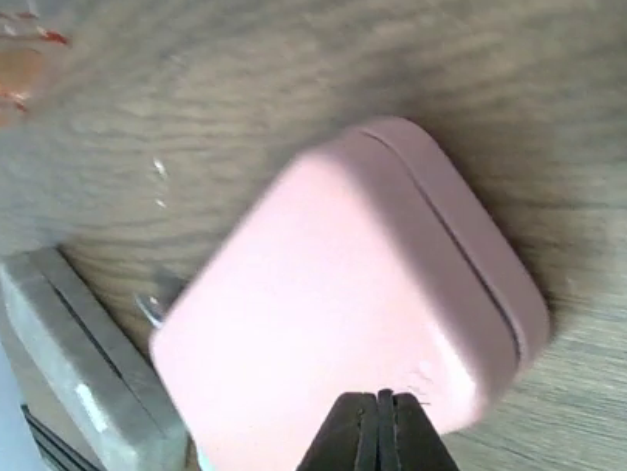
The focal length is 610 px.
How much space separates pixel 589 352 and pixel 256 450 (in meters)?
0.116

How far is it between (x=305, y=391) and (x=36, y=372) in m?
0.538

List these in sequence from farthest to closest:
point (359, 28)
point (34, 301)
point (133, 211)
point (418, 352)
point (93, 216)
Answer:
point (34, 301), point (93, 216), point (133, 211), point (359, 28), point (418, 352)

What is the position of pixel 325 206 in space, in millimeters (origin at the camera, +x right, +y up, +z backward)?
(3, 6, -130)

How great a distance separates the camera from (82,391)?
1.124 ft

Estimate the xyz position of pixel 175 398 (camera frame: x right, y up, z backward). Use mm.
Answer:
(-54, -64, -245)

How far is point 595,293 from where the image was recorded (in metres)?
0.123

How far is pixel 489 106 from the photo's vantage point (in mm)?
126

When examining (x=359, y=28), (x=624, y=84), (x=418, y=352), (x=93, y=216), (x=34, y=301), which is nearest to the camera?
(x=624, y=84)

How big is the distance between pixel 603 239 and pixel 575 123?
0.024 m

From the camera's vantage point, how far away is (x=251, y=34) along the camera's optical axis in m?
0.179

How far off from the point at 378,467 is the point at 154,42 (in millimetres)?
188

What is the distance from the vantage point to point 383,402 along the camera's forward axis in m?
0.089

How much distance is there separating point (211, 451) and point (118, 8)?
0.172m

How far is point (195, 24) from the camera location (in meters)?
0.198

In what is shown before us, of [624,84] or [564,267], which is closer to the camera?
[624,84]

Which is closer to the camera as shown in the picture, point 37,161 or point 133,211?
point 133,211

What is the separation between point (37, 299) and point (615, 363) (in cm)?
33.2

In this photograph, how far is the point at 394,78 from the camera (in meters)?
0.143

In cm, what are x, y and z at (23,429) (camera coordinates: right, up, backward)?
(-34.3, -23.1, -75.8)

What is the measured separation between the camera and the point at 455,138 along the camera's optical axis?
0.136 meters

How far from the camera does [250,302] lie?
0.168 meters

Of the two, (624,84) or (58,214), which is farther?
(58,214)
